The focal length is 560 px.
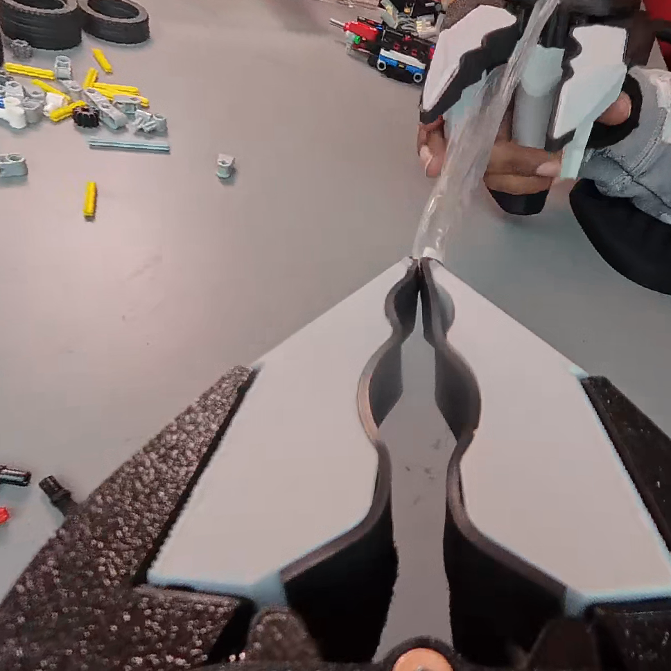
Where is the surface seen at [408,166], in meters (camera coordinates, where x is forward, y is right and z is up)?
(0.386, 0.053, 0.119)

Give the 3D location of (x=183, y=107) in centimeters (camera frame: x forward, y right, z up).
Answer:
(36.7, -9.2, 14.4)

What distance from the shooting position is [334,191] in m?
0.344

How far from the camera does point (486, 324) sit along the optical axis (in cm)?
10.6

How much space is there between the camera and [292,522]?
0.240 feet

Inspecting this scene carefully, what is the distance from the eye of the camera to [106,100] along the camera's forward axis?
13.37 inches

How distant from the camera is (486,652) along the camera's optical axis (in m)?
0.184

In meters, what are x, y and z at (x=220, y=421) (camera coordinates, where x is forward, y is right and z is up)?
(0.090, -0.017, -0.013)

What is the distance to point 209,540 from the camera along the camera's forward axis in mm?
72

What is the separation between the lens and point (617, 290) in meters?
0.343

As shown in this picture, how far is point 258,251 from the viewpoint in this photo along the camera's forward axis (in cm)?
29.4

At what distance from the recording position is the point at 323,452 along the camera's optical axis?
0.082 m
